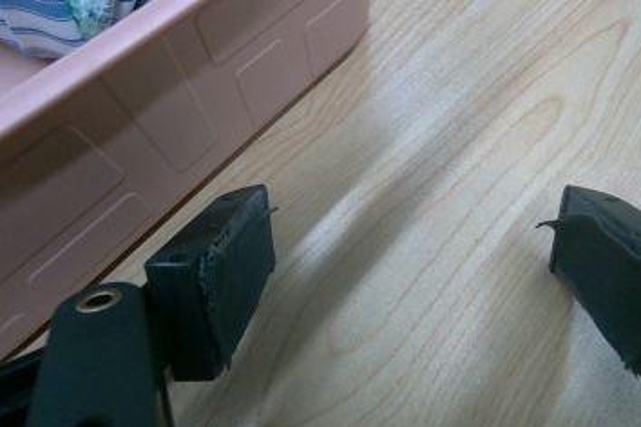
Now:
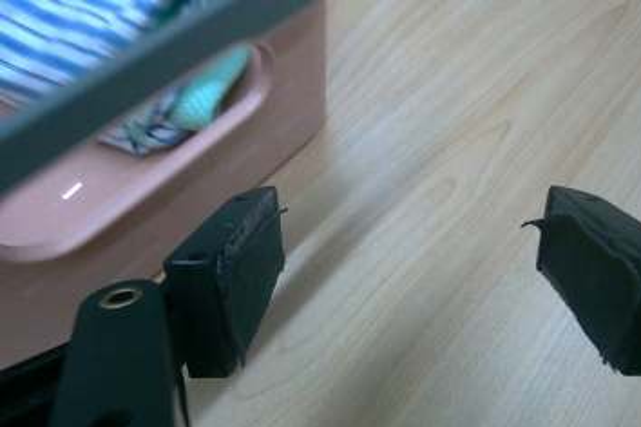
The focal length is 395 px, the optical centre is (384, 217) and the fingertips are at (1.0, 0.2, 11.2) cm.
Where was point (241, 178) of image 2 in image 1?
[255, 92]
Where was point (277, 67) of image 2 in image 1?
out of view
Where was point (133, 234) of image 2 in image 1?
[79, 168]
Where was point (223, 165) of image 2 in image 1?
[224, 60]
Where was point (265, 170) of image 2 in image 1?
[292, 91]
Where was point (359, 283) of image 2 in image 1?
[441, 246]
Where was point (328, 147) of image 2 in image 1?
[376, 61]
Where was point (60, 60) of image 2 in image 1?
out of view
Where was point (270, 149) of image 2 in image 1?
[297, 50]
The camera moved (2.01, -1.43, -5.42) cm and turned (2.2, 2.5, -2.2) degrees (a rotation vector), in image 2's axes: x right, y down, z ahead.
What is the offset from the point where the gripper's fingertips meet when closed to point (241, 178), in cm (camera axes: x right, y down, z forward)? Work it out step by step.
Same point in image 1: (255, 92)
Lens distortion: small
Corrected for the turn = (255, 92) rotated by (-2.2, -2.5, 2.2) degrees = (242, 102)
Shift in y = 102 - 178 = -76 px
Pixels from centre = 102 - 217 = -115 px
Depth = (focal length * move down - pixels from centre * move ahead) / shift = (395 * (-1.43) - (-115) * (-5.42)) / (-76) = (-564.85 - 623.3) / (-76) = -1188.15 / (-76) = 15.6 cm
Right of the camera = (x - centre x) * depth / focal length = (241 - 384) * 15.6 / 395 = -5.6 cm
Down from the camera = (y - centre y) * depth / focal length = (178 - 217) * 15.6 / 395 = -1.5 cm
From the fingertips = (right, down, depth) - fingertips = (-5.6, -1.5, 15.6) - (1.0, 0.2, 11.2) = (-6.6, -1.7, 4.4) cm
Would the fingertips close on that exact spot? no
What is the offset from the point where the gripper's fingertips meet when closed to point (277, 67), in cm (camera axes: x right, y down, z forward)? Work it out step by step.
Same point in image 1: out of view, so can't triangulate
Depth by eye ≈ 13.4 cm
Right of the camera = (x - centre x) * depth / focal length = (277 - 384) * 13.4 / 395 = -3.6 cm
Down from the camera = (y - centre y) * depth / focal length = (67 - 217) * 13.4 / 395 = -5.1 cm
From the fingertips = (right, down, depth) - fingertips = (-3.6, -5.1, 13.4) - (1.0, 0.2, 11.2) = (-4.6, -5.3, 2.2) cm
Would the fingertips close on that exact spot? no
